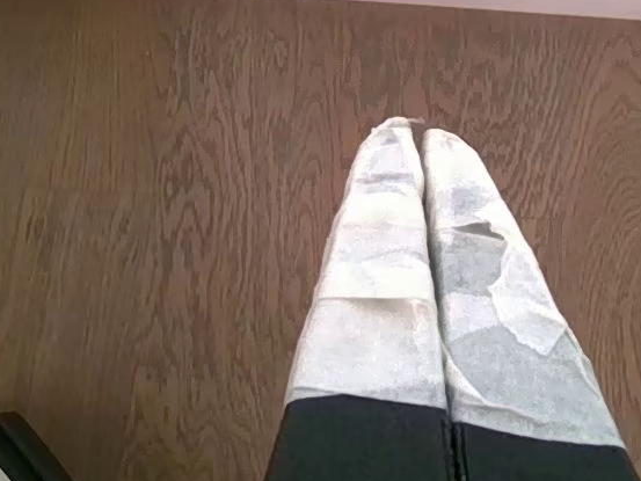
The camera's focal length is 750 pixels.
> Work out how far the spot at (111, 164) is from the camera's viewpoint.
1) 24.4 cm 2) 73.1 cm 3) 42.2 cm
2
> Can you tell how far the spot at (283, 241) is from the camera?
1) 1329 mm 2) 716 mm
2
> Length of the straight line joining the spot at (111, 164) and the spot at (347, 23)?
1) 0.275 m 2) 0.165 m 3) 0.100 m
1
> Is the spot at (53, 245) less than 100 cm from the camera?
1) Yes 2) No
1
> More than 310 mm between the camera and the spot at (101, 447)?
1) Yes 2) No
1
